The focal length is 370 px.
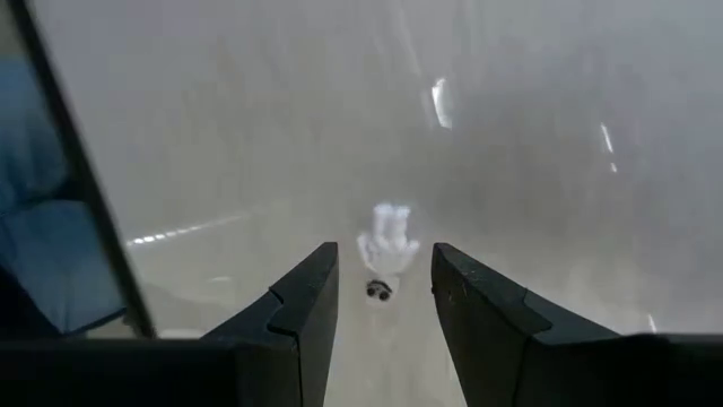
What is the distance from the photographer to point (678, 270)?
102mm

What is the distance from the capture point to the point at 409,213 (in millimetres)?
124

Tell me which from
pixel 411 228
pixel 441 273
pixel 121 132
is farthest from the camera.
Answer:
pixel 121 132

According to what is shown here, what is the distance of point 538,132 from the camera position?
0.350 feet

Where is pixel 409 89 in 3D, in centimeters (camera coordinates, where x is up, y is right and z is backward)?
(3.6, 1.6, -11.7)

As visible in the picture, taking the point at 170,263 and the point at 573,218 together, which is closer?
the point at 573,218

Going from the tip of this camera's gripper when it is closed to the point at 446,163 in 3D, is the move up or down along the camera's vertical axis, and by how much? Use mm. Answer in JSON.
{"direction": "up", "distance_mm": 31}

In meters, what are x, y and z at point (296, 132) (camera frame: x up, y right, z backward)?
(0.025, -0.023, -0.133)

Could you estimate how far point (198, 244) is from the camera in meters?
0.159

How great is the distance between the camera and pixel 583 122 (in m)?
0.102

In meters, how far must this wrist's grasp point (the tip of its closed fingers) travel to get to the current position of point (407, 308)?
0.030

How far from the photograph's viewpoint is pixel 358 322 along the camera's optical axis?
0.139 metres

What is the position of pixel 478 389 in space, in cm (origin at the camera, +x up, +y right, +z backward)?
(-4.0, 2.6, -7.8)

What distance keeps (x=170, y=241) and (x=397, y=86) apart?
0.121 metres

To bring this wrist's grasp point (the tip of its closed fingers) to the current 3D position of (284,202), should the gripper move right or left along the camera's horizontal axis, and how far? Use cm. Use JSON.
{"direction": "left", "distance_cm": 3.9}

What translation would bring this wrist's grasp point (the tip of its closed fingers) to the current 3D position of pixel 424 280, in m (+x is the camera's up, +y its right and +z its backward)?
(-0.009, 0.012, -0.018)

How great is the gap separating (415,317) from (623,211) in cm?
7.3

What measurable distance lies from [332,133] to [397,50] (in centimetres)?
3.5

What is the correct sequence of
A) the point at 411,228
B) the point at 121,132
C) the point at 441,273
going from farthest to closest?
the point at 121,132 > the point at 411,228 > the point at 441,273

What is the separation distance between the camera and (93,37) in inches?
6.20

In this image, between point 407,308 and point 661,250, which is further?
point 407,308

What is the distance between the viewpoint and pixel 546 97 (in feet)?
0.342

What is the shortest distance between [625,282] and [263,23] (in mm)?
143

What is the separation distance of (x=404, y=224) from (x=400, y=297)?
27mm

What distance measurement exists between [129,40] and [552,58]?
16.0cm

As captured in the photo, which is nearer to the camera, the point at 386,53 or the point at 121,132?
the point at 386,53

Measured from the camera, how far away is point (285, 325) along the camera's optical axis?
0.202 feet
